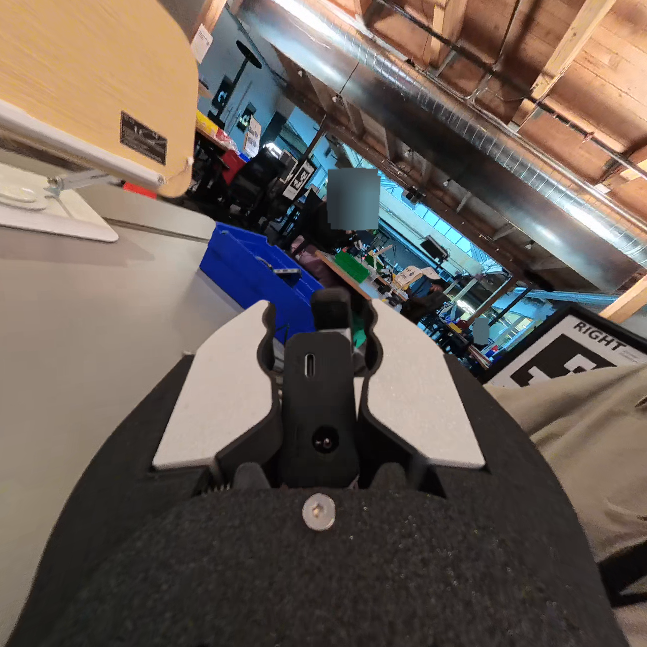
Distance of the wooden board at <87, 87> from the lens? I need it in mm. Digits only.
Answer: 313
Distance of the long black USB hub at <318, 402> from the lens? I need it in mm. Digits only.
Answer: 101
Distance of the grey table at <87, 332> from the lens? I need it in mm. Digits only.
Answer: 284
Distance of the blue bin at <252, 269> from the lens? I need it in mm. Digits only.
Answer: 521
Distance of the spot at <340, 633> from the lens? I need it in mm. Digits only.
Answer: 37
